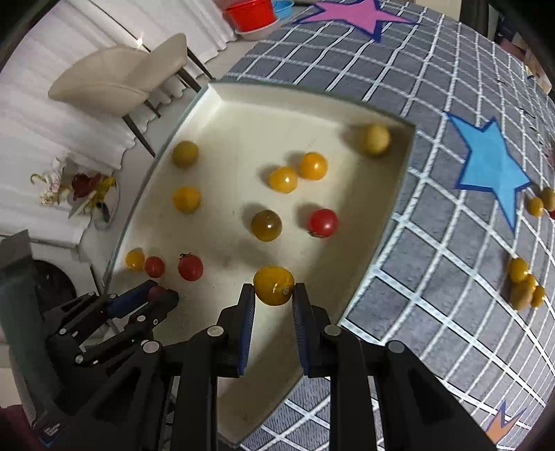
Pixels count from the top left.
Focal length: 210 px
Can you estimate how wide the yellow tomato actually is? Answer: The span of the yellow tomato from edge to edge is 2.2 cm.
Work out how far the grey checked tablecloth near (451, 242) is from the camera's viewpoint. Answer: Relative to the camera, the grey checked tablecloth sits at a depth of 12.1 cm.
